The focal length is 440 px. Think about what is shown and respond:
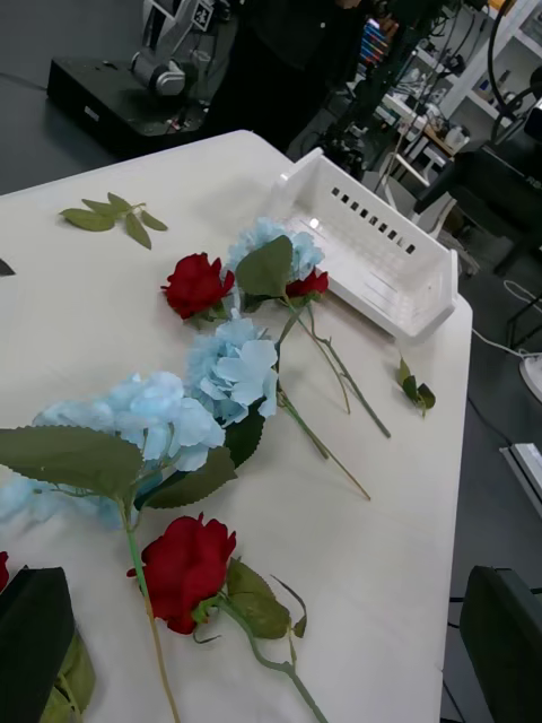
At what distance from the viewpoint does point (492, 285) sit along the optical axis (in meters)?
3.78

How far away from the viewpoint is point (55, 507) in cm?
36.3

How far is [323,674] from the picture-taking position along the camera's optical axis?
0.39 metres

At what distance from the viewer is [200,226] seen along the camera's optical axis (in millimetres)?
727

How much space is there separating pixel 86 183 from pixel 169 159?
0.22 m

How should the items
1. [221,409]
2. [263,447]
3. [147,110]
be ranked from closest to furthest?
1. [221,409]
2. [263,447]
3. [147,110]

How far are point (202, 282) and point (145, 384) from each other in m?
0.24

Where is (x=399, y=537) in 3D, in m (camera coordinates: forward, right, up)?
(0.527, 0.156, -0.210)

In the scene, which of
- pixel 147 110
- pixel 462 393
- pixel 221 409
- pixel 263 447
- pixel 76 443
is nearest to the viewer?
pixel 76 443

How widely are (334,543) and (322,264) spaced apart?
1.714 feet

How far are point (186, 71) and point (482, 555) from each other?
2763mm

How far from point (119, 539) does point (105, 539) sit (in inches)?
0.45

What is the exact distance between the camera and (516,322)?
136.35 inches

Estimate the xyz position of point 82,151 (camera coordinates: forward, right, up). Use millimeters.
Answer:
(2024, -855, 968)

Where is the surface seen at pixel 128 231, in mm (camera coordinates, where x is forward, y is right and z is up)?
(628, -200, 186)

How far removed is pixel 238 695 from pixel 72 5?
4.00 meters

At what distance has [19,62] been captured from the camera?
7.295 ft

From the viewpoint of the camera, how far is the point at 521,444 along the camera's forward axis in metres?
2.44

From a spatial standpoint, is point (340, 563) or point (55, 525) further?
point (340, 563)

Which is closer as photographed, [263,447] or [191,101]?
[263,447]

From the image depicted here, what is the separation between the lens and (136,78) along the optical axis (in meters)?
2.22

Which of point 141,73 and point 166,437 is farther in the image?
point 141,73

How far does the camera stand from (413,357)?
809mm
